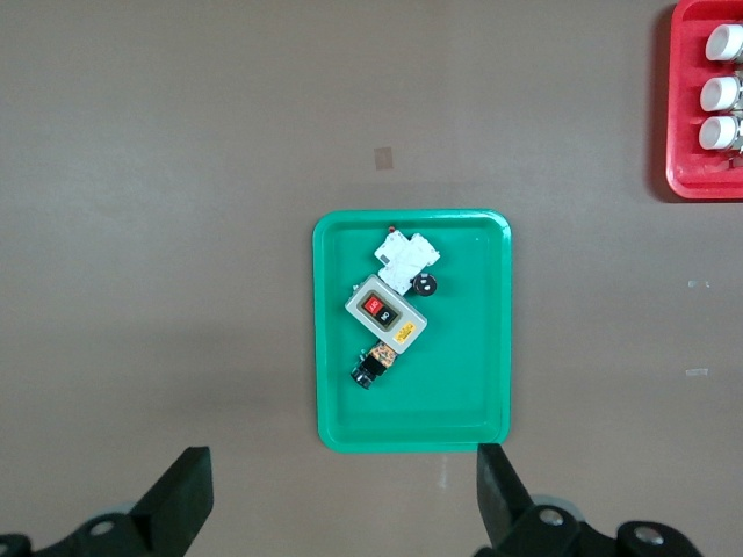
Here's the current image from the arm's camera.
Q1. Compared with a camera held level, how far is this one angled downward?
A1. 86 degrees

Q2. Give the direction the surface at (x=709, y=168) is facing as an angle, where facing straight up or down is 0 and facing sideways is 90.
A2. 3 degrees

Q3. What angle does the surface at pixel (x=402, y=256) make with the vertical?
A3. 87 degrees

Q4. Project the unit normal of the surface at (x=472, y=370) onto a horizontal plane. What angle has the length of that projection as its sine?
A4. 1 degree

